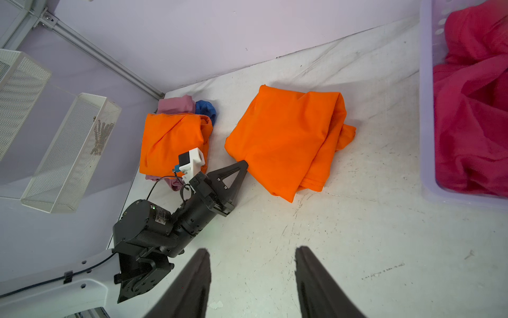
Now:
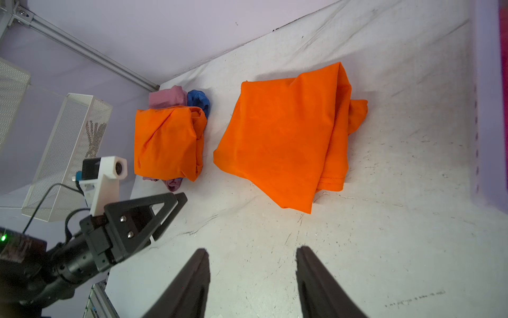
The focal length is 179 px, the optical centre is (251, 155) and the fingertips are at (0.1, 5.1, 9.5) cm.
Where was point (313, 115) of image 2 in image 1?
[311, 129]
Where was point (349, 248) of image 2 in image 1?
[335, 235]
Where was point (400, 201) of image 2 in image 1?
[374, 197]
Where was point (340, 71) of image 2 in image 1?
[339, 97]
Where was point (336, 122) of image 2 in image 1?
[328, 135]
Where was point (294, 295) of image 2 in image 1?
[289, 277]
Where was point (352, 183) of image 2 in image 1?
[338, 184]
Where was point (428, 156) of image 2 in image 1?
[394, 163]
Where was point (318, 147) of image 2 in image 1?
[310, 153]
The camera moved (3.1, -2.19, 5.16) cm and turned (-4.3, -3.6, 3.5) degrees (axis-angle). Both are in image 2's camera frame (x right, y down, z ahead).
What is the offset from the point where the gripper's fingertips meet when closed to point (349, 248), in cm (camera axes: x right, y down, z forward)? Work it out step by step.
Match in image 1: (335, 235)
Lens distortion: small
Corrected for the turn = (335, 235) rotated by (4.3, 3.6, -3.5) degrees = (351, 216)
Parallax in y = 216 - 248 = -32 px
Pixels from centre = 216 - 155 = 61 px
Depth = (focal length · move down - pixels from centre · move ahead) / parallax = (179 · (-2.19) - 61 · 5.16) / (-32) = (-392.01 - 314.76) / (-32) = -706.77 / (-32) = 22.1 cm
Right of the camera ≈ 12.2 cm
Down from the camera ≈ 10.8 cm
From the fingertips = (right, down, depth) - fingertips = (12.2, 10.8, 22.1) - (0.1, 5.1, 9.5) = (12.1, 5.7, 12.6) cm
Would the fingertips close on that exact spot? no
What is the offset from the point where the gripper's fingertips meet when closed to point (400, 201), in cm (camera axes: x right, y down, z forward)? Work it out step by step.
Match in image 1: (374, 197)
Lens distortion: small
Corrected for the turn = (374, 197) rotated by (4.3, 3.6, -3.5) degrees = (392, 177)
Parallax in y = 177 - 201 = -24 px
Pixels from centre = 177 - 155 = 22 px
Depth = (focal length · move down - pixels from centre · move ahead) / parallax = (179 · (-2.19) - 22 · 5.16) / (-24) = (-392.01 - 113.52) / (-24) = -505.53 / (-24) = 21.1 cm
Right of the camera ≈ 17.7 cm
Down from the camera ≈ 5.1 cm
From the fingertips = (right, down, depth) - fingertips = (17.7, 5.1, 21.1) - (0.1, 5.1, 9.5) = (17.6, 0.0, 11.6) cm
Would the fingertips close on that exact spot? no
